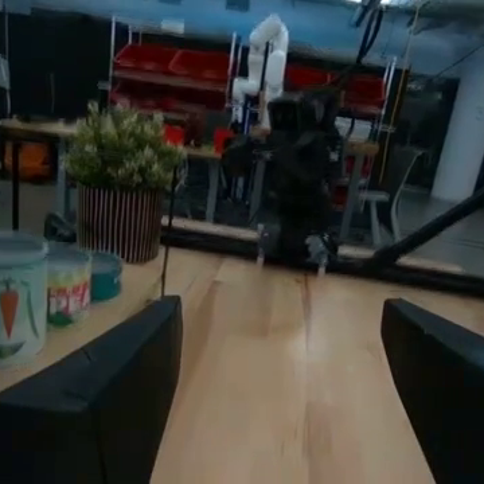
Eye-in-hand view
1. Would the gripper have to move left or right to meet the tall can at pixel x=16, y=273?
left
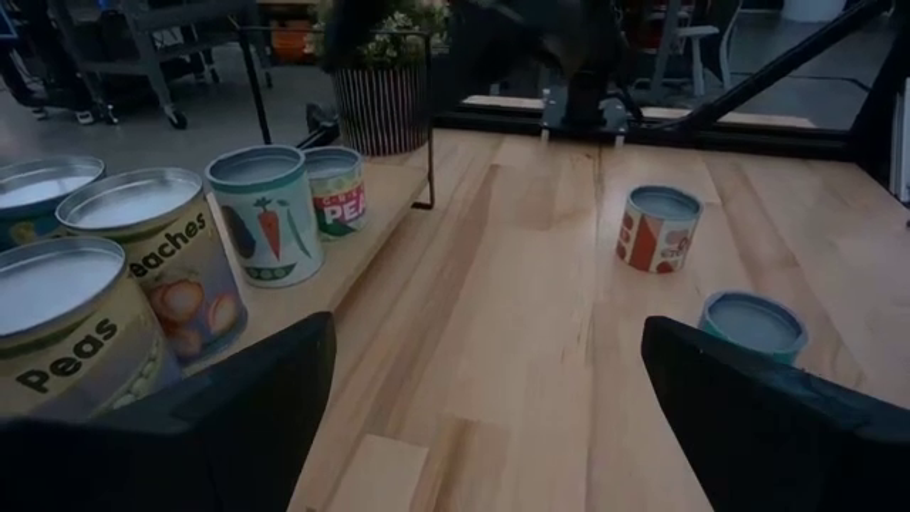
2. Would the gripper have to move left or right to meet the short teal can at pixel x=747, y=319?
right
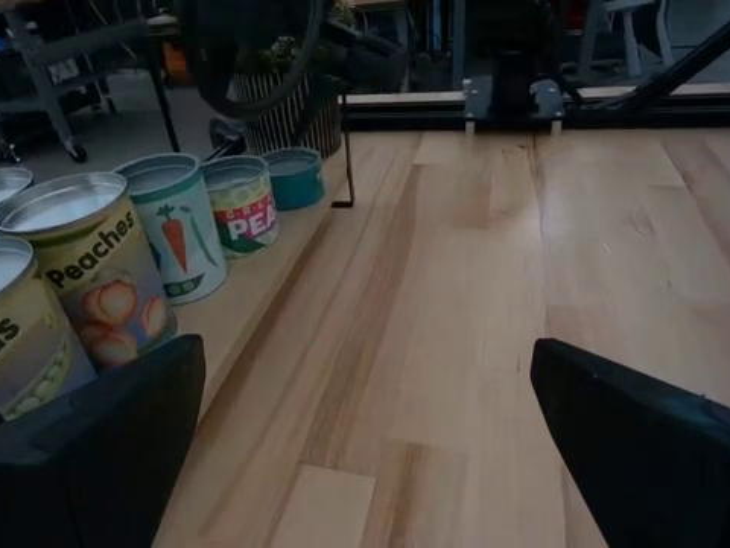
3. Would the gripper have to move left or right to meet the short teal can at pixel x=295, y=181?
left
